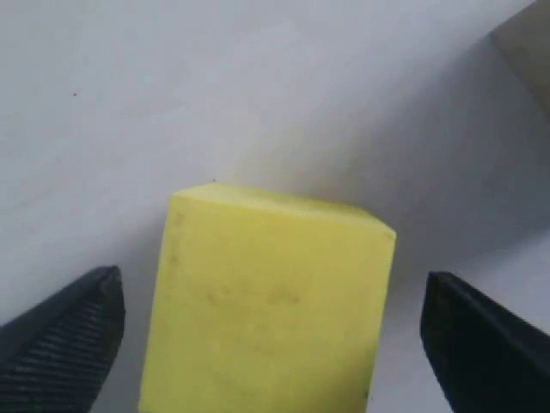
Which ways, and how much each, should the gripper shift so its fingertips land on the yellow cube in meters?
Left 0.00 m, up 0.01 m and back 0.01 m
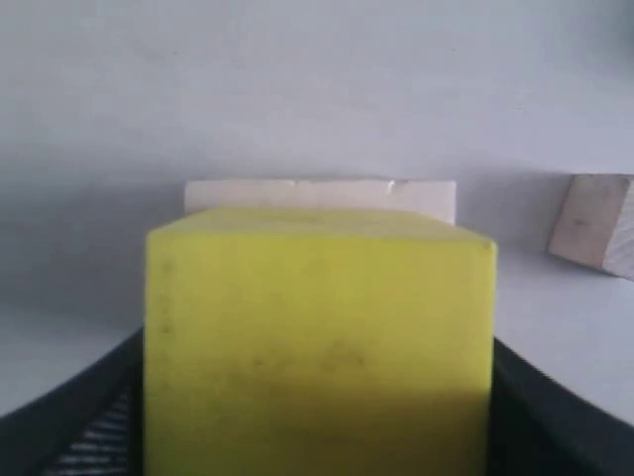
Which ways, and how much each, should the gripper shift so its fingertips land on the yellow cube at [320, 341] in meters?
Left 0.00 m, up 0.02 m and back 0.03 m
